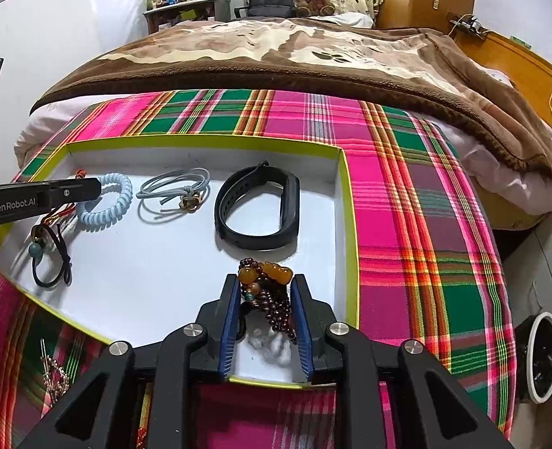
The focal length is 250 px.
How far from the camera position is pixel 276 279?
11.4cm

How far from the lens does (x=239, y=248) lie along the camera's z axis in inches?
5.94

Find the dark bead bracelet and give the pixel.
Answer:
(269, 292)

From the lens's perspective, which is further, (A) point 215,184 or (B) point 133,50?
(B) point 133,50

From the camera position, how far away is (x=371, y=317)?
0.415 ft

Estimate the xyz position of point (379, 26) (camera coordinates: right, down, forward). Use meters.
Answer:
(0.970, -1.772, 1.560)

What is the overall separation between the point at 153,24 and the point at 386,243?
8.652ft

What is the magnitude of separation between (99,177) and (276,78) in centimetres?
34.1

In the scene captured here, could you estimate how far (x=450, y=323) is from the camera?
11.9 cm

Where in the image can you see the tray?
(352, 232)

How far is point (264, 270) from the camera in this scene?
0.379 feet

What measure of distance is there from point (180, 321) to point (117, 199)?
0.11 meters

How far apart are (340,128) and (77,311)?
0.28 metres

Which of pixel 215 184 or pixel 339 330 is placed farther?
pixel 215 184

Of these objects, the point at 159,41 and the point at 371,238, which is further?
the point at 159,41

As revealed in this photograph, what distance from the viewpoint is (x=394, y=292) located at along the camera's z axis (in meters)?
0.14

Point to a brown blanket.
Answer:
(285, 55)

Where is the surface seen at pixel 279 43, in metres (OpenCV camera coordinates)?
(0.023, -0.704, 0.779)

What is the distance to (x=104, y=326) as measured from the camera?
0.11 metres

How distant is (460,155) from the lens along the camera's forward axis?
1.264 ft

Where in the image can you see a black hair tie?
[50,260]
